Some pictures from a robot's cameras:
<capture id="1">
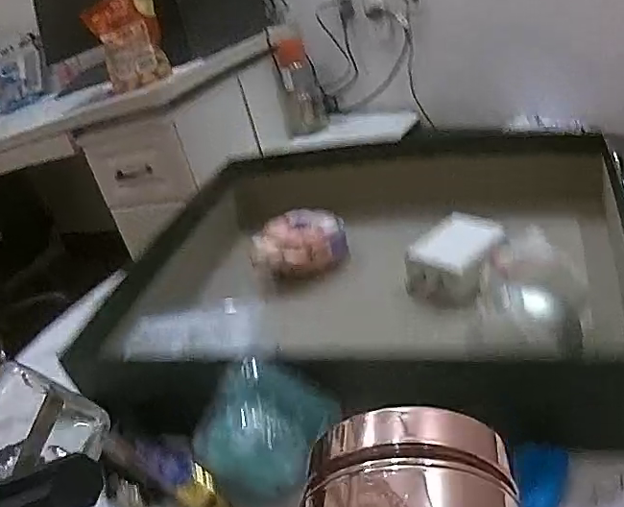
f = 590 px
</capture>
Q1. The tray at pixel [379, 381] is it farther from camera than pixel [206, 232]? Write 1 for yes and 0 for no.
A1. 0

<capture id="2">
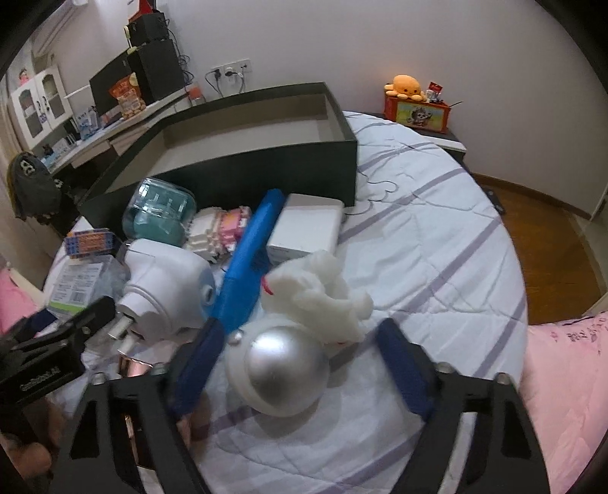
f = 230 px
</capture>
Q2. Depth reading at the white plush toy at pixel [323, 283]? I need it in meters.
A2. 0.092m

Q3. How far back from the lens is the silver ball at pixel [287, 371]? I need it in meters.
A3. 0.081m

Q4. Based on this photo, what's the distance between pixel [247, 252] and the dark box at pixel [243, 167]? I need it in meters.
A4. 0.065m

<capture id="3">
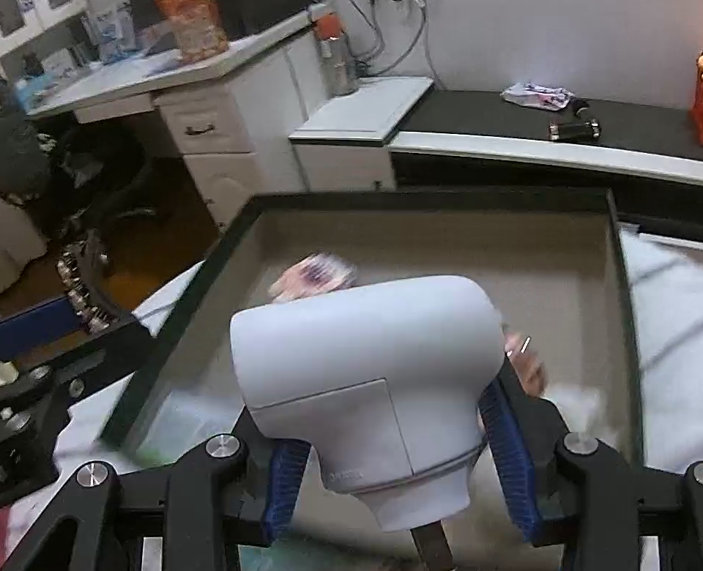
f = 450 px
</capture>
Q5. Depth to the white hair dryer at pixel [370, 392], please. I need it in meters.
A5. 0.081m

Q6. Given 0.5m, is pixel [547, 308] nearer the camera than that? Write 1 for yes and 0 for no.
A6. 1

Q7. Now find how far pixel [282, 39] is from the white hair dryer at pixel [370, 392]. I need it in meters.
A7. 1.297m

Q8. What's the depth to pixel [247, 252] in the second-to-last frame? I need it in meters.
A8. 0.137m

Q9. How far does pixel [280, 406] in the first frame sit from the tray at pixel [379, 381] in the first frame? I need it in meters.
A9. 0.039m

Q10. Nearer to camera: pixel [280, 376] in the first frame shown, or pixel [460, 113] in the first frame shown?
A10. pixel [280, 376] in the first frame shown

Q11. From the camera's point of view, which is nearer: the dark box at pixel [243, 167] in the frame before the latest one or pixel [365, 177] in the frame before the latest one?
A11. the dark box at pixel [243, 167] in the frame before the latest one

